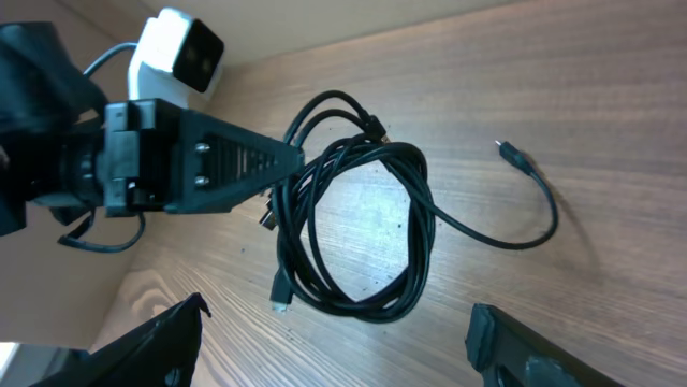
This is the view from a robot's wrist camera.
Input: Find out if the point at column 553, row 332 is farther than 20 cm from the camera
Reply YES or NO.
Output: YES
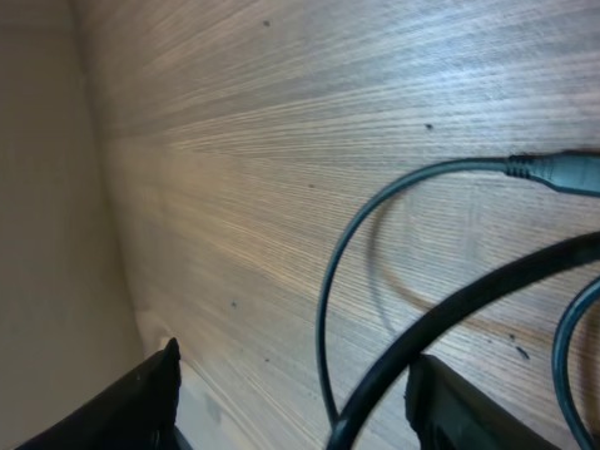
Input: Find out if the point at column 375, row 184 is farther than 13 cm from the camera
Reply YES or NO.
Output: YES
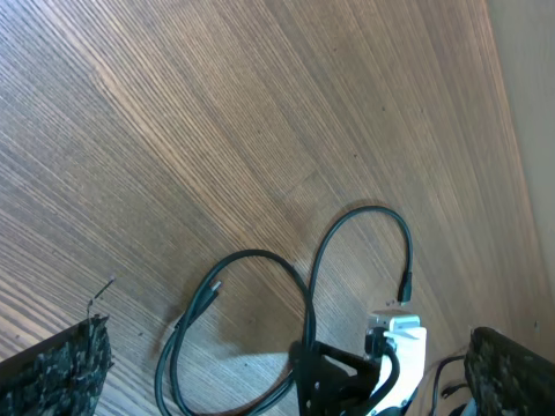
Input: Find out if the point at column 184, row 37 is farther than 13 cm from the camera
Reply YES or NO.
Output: YES
